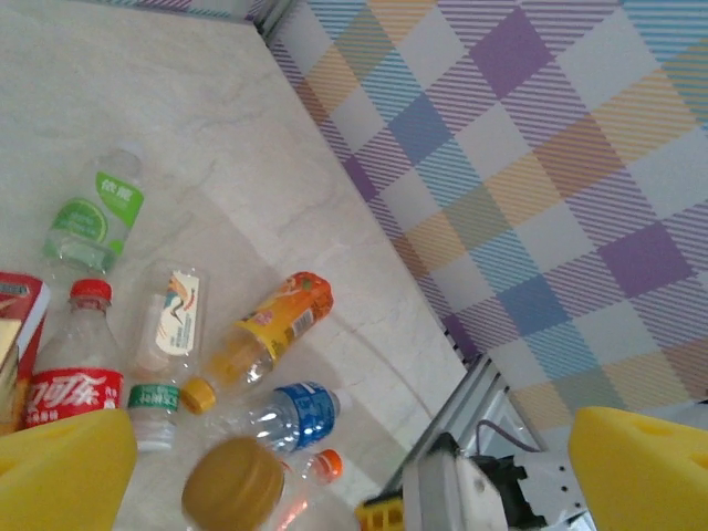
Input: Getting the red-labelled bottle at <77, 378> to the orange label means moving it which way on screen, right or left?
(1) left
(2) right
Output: (2) right
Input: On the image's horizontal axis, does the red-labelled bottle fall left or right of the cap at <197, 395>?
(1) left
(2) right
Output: (1) left
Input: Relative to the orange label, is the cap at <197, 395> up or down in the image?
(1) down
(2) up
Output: (1) down
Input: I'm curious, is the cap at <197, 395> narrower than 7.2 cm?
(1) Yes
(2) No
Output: (1) Yes
